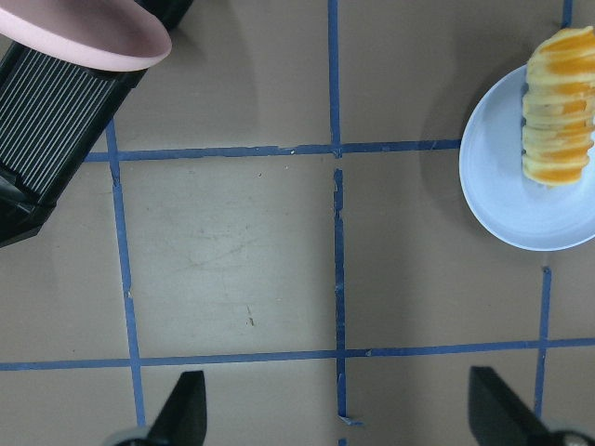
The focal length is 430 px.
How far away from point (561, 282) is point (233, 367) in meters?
0.395

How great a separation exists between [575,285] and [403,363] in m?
0.220

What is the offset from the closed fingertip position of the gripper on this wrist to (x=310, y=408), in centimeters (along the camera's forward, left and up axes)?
(36.2, -0.1, -16.5)

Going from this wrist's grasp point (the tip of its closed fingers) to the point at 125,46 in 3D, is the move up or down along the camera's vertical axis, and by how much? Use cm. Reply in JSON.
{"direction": "up", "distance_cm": 19.8}

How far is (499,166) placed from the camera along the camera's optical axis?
18.53 inches

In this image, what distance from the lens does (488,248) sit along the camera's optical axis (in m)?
0.491

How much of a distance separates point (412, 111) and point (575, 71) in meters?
0.150

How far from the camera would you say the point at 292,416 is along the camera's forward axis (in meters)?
0.524

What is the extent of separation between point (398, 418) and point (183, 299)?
297 millimetres

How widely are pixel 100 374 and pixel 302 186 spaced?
0.326m

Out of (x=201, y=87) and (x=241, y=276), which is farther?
(x=241, y=276)

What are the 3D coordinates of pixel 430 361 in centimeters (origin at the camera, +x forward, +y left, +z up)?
(51.4, -15.6, -16.4)

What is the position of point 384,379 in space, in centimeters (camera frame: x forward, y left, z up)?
(51.7, -10.1, -18.6)

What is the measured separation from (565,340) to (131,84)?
0.570 m

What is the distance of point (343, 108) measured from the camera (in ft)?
1.507

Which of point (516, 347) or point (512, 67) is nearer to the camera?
point (512, 67)

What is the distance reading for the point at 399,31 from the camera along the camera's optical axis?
44.6 cm

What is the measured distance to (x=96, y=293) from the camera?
49.0 centimetres

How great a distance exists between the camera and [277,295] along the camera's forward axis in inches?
19.52

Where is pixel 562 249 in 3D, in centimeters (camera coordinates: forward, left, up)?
(49.4, -30.2, -2.8)

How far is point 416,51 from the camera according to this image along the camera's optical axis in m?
0.450

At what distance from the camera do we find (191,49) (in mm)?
445

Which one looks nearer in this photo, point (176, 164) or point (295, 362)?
point (176, 164)

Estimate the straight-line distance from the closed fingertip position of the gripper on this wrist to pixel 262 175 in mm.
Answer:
334

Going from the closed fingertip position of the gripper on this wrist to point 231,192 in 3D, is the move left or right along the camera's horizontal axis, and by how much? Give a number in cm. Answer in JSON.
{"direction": "left", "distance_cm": 8.7}
